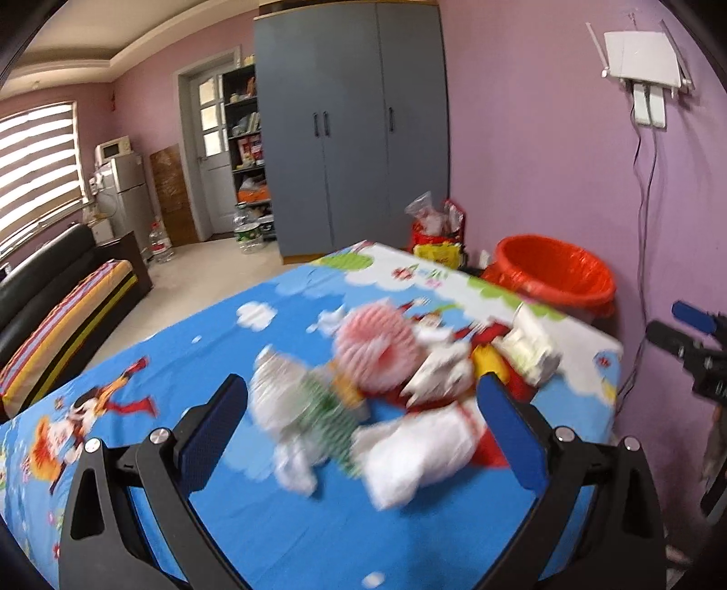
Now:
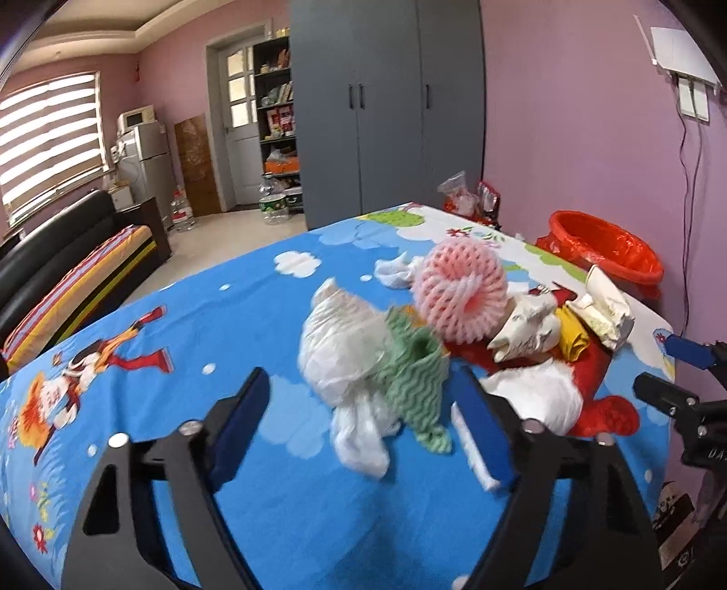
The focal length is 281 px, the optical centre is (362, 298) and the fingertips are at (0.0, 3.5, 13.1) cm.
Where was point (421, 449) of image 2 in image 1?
[343, 474]
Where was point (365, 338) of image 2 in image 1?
[292, 394]
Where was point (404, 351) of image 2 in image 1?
[315, 406]
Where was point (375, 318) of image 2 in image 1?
[299, 379]
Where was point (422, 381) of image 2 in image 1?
[335, 426]
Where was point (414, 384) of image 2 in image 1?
[328, 429]
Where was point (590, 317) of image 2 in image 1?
[517, 353]
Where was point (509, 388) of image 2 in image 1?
[401, 434]
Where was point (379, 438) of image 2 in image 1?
[306, 468]
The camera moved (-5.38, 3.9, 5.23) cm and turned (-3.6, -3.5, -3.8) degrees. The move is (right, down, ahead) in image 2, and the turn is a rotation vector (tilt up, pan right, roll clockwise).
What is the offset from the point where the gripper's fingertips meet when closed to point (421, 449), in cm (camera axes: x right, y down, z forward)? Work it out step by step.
Same point in image 1: (343, 474)
Lens distortion: too large to triangulate
Depth by eye ≈ 16.7 cm
Right of the camera ≈ 4.0 cm
Down from the camera ≈ 10.3 cm
From the fingertips = (right, down, depth) − fingertips = (4.0, 10.3, 16.7) − (0.0, 3.5, 13.1) = (4.0, 6.8, 3.6) cm
Is that point where the fingertips would close? no
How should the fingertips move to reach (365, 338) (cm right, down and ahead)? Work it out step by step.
Same point in image 1: (292, 394)
Lens distortion: too large to triangulate
Depth by eye ≈ 18.9 cm
Right of the camera = (x − centre x) × depth ÷ focal length = (365 − 362) × 18.9 ÷ 281 = 0.2 cm
Down from the camera = (y − centre y) × depth ÷ focal length = (338 − 298) × 18.9 ÷ 281 = 2.7 cm
From the fingertips = (right, down, depth) − fingertips = (0.2, 2.7, 18.9) − (0.0, 3.5, 13.1) = (0.2, -0.8, 5.8) cm
Is that point where the fingertips would close? no
